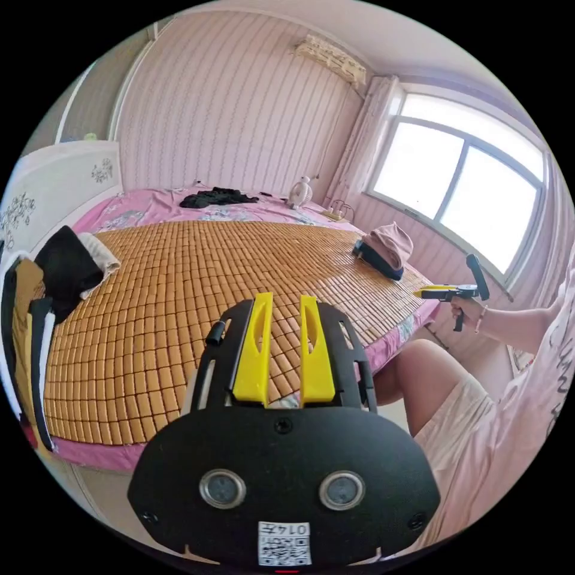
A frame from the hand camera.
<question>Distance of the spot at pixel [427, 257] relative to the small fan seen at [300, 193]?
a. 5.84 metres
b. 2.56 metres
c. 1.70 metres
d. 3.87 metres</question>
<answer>c.</answer>
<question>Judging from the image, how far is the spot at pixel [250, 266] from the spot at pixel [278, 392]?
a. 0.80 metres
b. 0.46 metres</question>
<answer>b.</answer>
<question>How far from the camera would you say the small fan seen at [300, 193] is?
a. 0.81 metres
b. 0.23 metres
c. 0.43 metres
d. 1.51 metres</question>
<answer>d.</answer>
